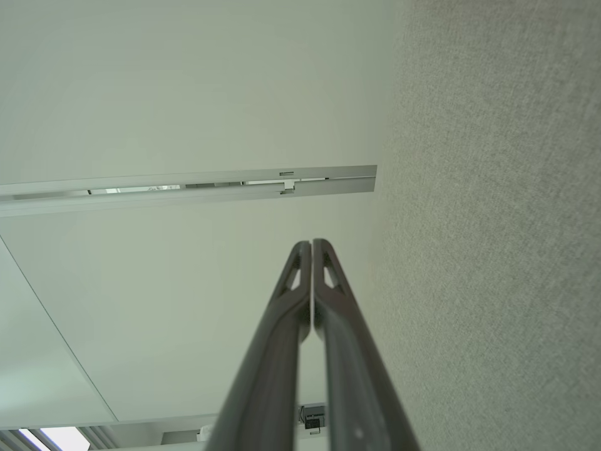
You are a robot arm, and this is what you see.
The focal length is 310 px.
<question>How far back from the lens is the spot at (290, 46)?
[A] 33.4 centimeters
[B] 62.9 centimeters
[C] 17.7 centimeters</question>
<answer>B</answer>
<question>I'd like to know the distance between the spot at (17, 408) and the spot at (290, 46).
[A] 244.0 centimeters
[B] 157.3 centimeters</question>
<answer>B</answer>
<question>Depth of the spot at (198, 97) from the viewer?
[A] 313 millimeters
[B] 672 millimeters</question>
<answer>B</answer>
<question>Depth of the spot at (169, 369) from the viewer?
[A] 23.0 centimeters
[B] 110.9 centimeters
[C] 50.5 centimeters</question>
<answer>B</answer>
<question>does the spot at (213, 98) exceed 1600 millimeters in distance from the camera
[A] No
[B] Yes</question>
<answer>A</answer>
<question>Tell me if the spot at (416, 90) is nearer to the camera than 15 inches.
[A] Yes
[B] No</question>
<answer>A</answer>
